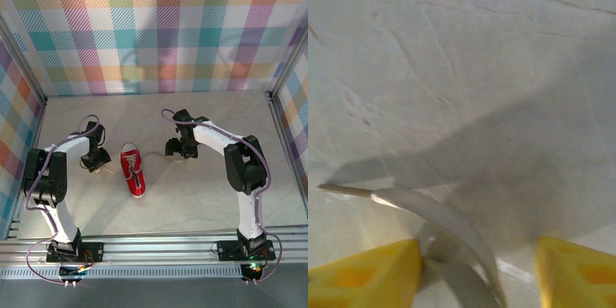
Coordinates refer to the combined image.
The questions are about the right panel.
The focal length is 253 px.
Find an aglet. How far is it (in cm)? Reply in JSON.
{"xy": [339, 189], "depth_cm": 8.3}
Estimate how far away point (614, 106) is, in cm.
8.2
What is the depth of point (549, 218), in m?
0.093
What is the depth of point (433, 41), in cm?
7.2
